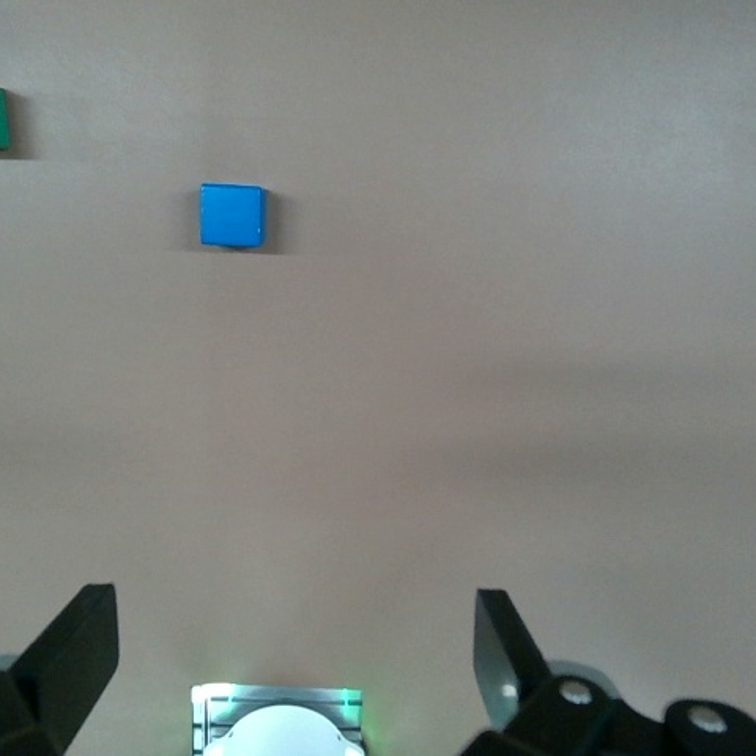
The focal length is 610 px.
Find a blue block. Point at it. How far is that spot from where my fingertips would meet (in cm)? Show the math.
Where the fingertips would meet: at (302, 602), depth: about 16.4 cm
Blue block: at (232, 208), depth: about 49.9 cm
Forward = object depth - fingertip depth = 49.9 - 16.4 = 33.5 cm
Right of the fingertips: about -8.0 cm
Down from the fingertips: about -20.1 cm
Straight-line distance = sqrt(forward^2 + right^2 + down^2) = sqrt(33.5^2 + (-8.0)^2 + (-20.1)^2) = 39.9 cm
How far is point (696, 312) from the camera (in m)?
0.587
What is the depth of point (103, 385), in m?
0.595
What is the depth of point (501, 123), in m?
0.539
